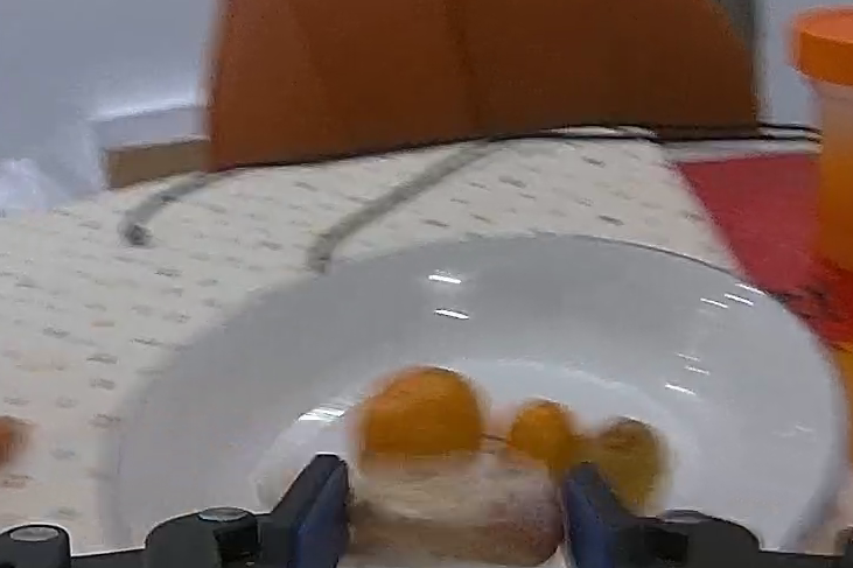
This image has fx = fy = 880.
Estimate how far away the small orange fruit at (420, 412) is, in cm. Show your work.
True span ~ 3.5 cm
Opposite edges: (358, 419), (481, 407)
Span in the image = sqrt((481 - 358)**2 + (419 - 407)**2) = 124 px
Distance from the camera = focal length * true span / span in the image = 880 * 3.5 / 124 = 24.8 cm
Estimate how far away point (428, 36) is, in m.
0.719
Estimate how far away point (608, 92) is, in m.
0.743
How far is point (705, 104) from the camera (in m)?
0.726
